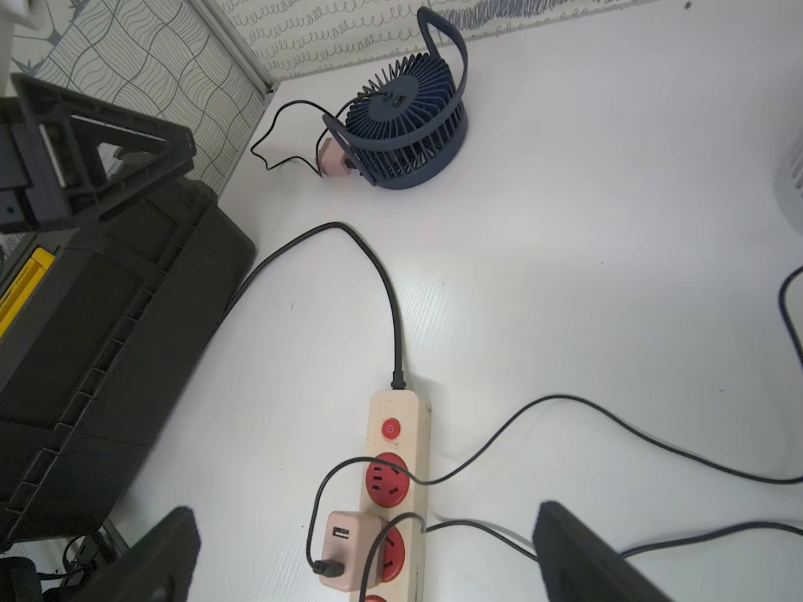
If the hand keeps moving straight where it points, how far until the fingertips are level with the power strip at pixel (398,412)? 18.0 centimetres
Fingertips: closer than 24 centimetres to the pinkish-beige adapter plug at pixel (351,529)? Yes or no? Yes
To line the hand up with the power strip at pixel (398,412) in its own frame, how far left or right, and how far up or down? Right 2.8 centimetres; down 11.5 centimetres
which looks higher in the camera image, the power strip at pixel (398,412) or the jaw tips The power strip at pixel (398,412)
